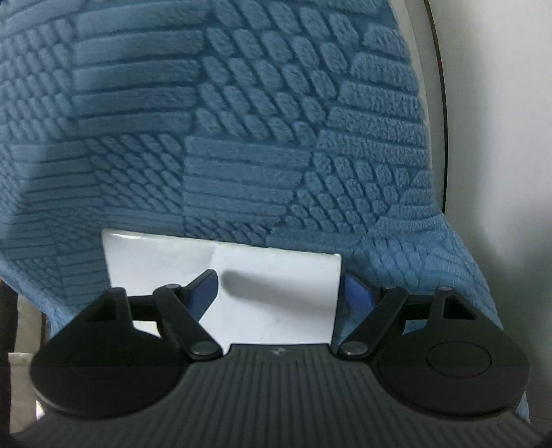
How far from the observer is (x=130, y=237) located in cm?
14.1

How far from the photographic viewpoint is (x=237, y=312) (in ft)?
0.448

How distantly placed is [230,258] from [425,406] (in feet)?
0.379

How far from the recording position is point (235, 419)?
0.034m

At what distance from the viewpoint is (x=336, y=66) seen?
88 millimetres

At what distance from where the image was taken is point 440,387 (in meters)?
0.036

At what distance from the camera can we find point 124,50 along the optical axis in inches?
2.91

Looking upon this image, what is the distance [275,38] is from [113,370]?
116 mm

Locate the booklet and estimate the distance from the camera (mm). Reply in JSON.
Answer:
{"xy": [276, 293], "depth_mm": 133}

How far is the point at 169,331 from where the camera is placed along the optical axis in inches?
2.53

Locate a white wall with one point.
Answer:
(500, 138)

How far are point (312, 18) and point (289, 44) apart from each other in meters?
0.015

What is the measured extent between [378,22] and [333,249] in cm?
11.5

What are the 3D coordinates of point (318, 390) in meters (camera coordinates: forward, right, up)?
(0.042, 0.008, -0.036)

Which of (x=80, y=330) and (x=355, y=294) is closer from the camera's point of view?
(x=80, y=330)

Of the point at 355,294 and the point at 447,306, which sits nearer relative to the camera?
the point at 447,306

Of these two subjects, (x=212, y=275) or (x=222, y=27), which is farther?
(x=212, y=275)

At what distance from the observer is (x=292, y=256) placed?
13.4 centimetres

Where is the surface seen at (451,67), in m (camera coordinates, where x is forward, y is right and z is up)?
(0.151, 0.146, 0.122)
